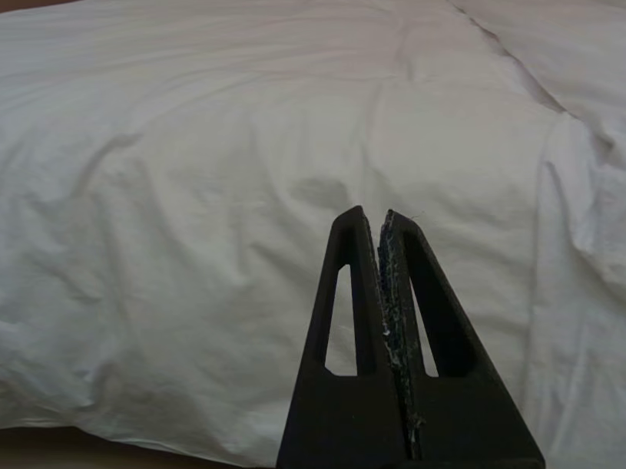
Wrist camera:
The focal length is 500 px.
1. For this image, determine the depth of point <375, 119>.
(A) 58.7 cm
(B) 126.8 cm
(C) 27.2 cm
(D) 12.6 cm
A
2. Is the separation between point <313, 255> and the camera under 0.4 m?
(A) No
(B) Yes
A
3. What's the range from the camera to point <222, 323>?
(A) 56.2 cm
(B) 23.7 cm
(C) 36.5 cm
A
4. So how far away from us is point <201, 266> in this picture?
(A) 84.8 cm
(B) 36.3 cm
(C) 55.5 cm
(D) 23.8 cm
C
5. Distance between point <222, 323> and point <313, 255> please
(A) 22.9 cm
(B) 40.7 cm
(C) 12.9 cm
C
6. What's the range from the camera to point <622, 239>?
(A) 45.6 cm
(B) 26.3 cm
A
